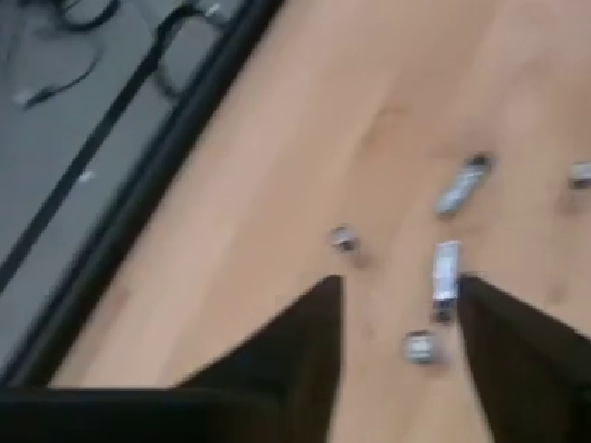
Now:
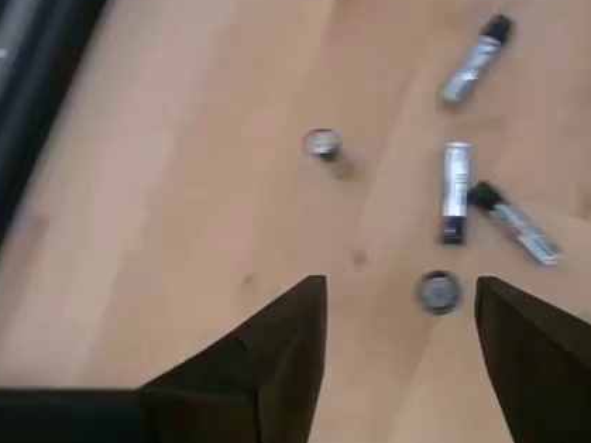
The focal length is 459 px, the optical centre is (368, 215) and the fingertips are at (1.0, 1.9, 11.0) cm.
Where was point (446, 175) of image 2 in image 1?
[439, 266]
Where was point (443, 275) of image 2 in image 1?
[429, 334]
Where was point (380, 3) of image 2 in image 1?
[394, 142]
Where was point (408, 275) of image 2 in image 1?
[404, 339]
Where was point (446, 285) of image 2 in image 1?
[433, 343]
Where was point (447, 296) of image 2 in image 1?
[434, 352]
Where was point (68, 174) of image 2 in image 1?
[151, 258]
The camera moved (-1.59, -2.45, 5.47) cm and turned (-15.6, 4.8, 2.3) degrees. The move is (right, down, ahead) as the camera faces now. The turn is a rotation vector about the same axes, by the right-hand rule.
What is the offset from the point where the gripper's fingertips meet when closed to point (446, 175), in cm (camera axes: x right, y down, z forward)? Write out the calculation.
Match in image 1: (439, 266)
Lens distortion: small
Corrected for the turn = (439, 266) rotated by (15.6, -4.8, -2.3) degrees = (400, 138)
Shift in x = 400 − 446 = -46 px
Pixels from centre = 400 − 368 = 32 px
Depth = (focal length × move right − pixels from centre × move ahead) / shift = (459 × (-1.59) − 32 × 5.47) / (-46) = (-729.81 − 175.04) / (-46) = -904.85 / (-46) = 19.7 cm
Right of the camera = (x − centre x) × depth / focal length = (446 − 368) × 19.7 / 459 = 3.3 cm
Down from the camera = (y − centre y) × depth / focal length = (175 − 215) × 19.7 / 459 = -1.7 cm
From the fingertips = (right, down, depth) − fingertips = (3.3, -1.7, 19.7) − (1.0, 1.9, 11.0) = (2.3, -3.6, 8.7) cm
Is that point where the fingertips would close? no
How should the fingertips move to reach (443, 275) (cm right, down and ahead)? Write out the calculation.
Match in image 1: (429, 334)
Lens distortion: small
Corrected for the turn = (429, 334) rotated by (15.6, -4.8, -2.3) degrees = (391, 204)
Shift in y = 204 − 275 = -71 px
Pixels from centre = 204 − 215 = -11 px
Depth = (focal length × move down − pixels from centre × move ahead) / shift = (459 × (-2.45) − (-11) × 5.47) / (-71) = (-1124.55 − (-60.17)) / (-71) = -1064.38 / (-71) = 15.0 cm
Right of the camera = (x − centre x) × depth / focal length = (443 − 368) × 15.0 / 459 = 2.5 cm
Down from the camera = (y − centre y) × depth / focal length = (275 − 215) × 15.0 / 459 = 2.0 cm
From the fingertips = (right, down, depth) − fingertips = (2.5, 2.0, 15.0) − (1.0, 1.9, 11.0) = (1.5, 0.1, 4.0) cm
Is that point where the fingertips would close? no
